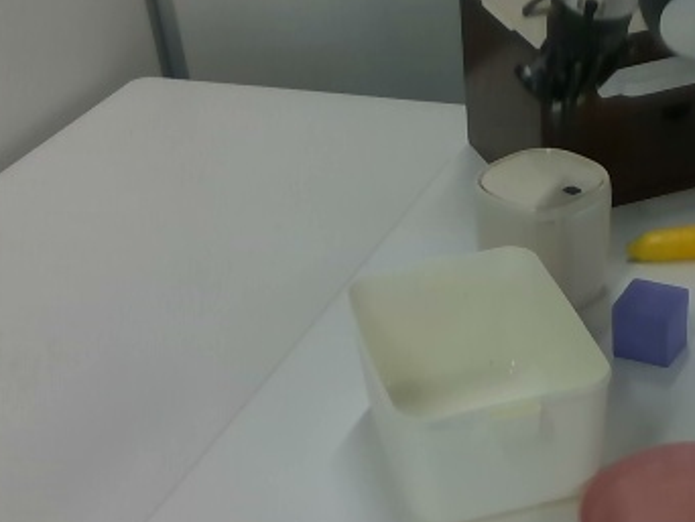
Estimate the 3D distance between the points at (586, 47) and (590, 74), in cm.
6.9
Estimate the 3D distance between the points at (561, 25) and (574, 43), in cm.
1.9
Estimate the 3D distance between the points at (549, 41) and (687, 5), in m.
0.231
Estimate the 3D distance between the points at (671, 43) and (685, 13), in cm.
3.3
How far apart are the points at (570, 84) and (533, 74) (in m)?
0.042
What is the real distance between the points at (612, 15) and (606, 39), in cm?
3.9
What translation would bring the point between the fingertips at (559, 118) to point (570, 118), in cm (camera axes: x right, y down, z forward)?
0.9, 0.3, -1.3
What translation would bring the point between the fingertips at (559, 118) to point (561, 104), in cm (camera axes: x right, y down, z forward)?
-0.1, -0.6, -3.6
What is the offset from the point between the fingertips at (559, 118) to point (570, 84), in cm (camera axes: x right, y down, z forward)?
0.3, -1.5, -8.0
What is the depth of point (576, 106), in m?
1.229
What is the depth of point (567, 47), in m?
1.120
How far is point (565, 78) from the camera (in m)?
1.176
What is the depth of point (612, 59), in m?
1.200
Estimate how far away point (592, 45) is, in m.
1.110
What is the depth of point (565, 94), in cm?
119.8
